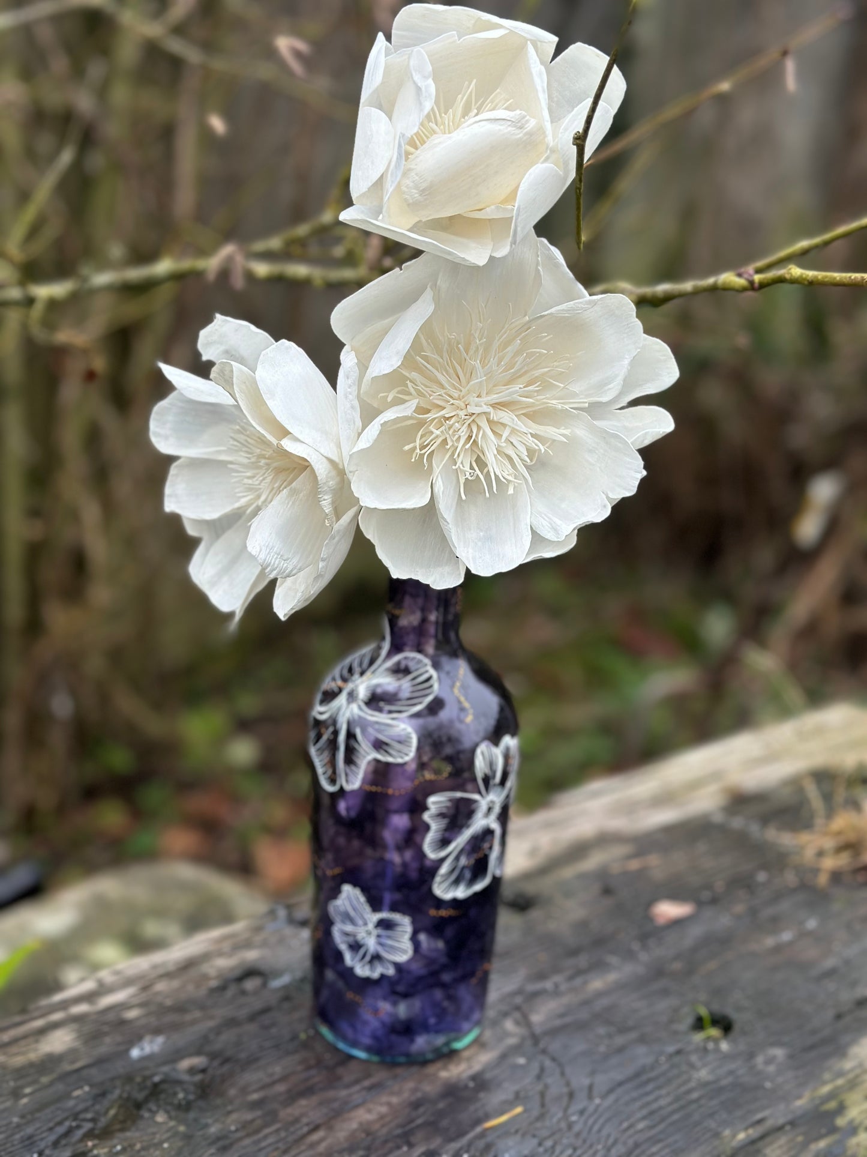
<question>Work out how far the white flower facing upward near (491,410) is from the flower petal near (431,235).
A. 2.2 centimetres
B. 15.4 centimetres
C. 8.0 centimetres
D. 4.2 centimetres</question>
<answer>C</answer>
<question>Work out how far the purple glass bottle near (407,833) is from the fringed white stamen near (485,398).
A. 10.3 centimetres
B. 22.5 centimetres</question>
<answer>B</answer>
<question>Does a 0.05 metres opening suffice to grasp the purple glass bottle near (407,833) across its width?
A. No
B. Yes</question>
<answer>A</answer>
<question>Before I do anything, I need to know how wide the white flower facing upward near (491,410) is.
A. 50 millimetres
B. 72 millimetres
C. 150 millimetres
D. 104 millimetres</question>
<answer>C</answer>
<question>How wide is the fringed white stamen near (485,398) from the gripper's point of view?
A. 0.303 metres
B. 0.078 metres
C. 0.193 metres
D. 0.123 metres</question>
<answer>B</answer>
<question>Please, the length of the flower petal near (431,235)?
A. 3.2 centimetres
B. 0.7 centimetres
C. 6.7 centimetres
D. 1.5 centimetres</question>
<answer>C</answer>
